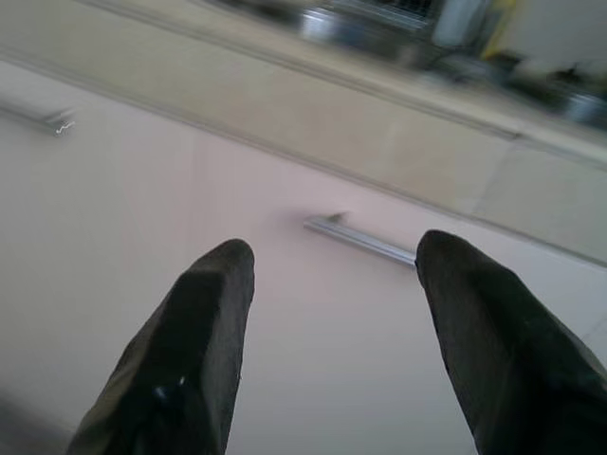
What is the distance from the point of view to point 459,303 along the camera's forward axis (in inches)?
3.08

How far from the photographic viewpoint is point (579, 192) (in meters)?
0.284

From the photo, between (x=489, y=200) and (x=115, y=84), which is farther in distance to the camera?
(x=115, y=84)

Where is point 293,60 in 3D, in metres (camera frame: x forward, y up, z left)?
(0.293, 0.125, 0.008)

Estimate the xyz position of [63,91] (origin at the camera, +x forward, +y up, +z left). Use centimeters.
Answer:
(37.1, 12.8, 23.5)

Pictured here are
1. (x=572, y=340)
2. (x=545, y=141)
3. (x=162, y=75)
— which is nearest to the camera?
(x=572, y=340)

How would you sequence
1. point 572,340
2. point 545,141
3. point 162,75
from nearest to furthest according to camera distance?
point 572,340 < point 545,141 < point 162,75

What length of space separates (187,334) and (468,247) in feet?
0.211

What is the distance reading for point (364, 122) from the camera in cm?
30.1

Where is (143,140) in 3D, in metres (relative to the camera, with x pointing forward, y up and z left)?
(0.375, 0.081, 0.157)

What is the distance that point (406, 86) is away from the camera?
0.282m

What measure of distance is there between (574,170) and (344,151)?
0.553 feet

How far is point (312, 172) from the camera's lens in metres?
0.338

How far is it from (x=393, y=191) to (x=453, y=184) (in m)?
0.048

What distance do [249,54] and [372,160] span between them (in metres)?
0.128

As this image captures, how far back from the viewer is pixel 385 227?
345mm

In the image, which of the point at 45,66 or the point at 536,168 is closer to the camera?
the point at 536,168

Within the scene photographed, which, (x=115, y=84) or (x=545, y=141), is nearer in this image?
(x=545, y=141)

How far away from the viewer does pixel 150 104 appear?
0.351m

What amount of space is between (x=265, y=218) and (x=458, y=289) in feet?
1.013

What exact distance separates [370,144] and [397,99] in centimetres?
4.1

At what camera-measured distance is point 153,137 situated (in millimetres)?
371

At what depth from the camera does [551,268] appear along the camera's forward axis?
1.062 feet
